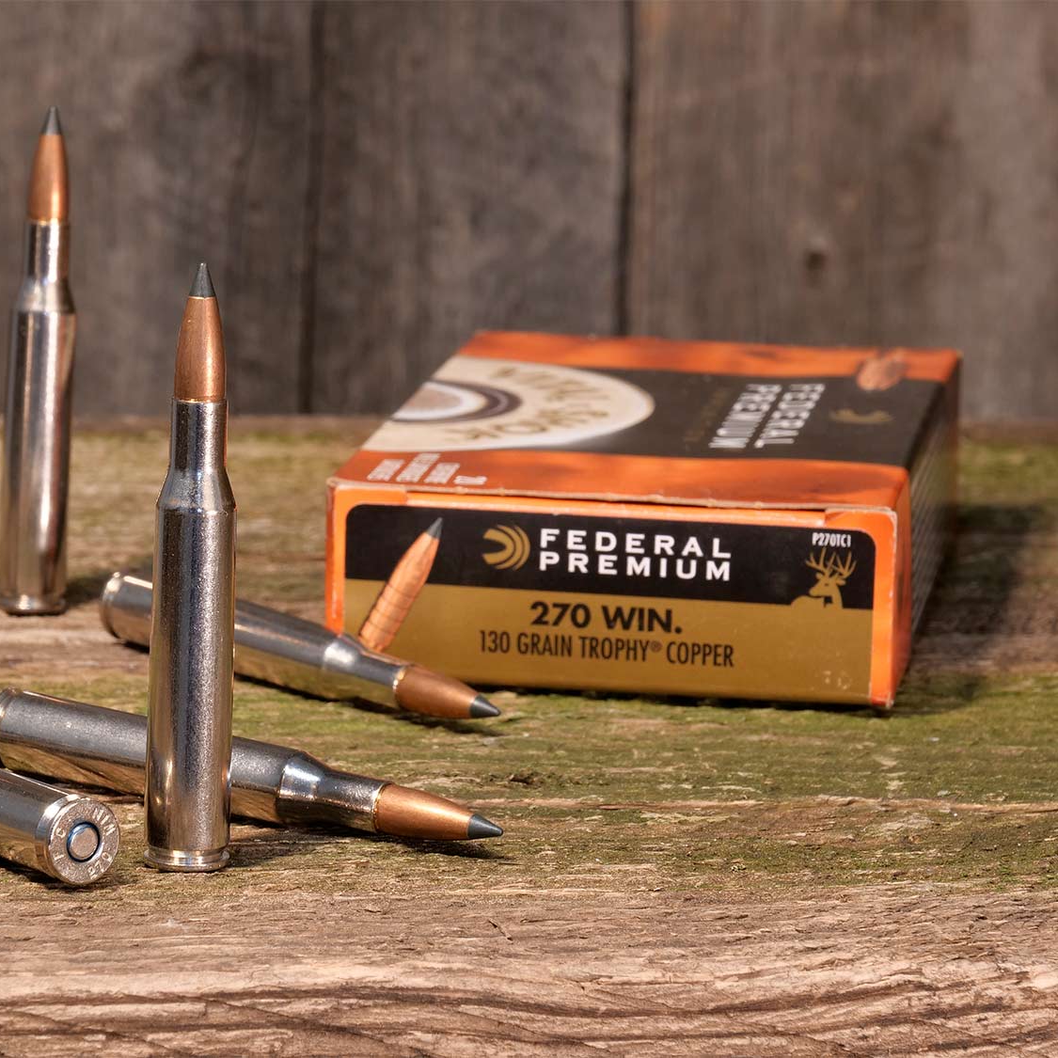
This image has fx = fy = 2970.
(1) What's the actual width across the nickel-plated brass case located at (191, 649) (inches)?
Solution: 0.4in
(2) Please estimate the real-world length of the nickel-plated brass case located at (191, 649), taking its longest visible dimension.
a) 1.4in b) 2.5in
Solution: b)
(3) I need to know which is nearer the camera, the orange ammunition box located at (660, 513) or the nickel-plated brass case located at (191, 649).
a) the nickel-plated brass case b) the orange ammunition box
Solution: a)
